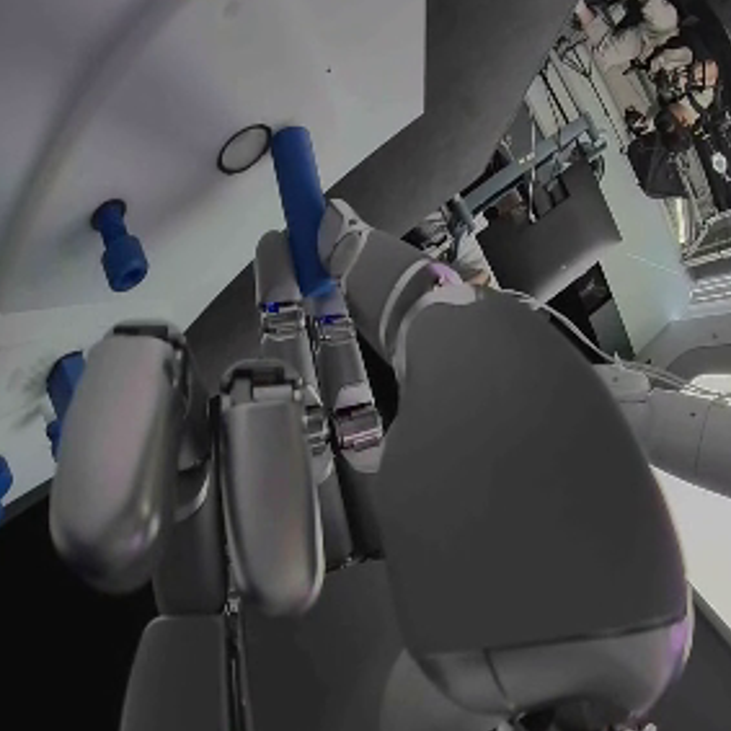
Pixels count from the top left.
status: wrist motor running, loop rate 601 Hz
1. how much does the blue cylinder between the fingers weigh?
Can't tell its weight from a photo.
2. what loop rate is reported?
601 Hz
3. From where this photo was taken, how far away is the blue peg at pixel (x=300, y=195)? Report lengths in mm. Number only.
128
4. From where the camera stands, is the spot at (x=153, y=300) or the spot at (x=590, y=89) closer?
spot at (x=153, y=300)
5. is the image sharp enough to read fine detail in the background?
No, the image is soft and low-res, so fine background detail is lost.
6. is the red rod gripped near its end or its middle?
The rod is blue, not red.
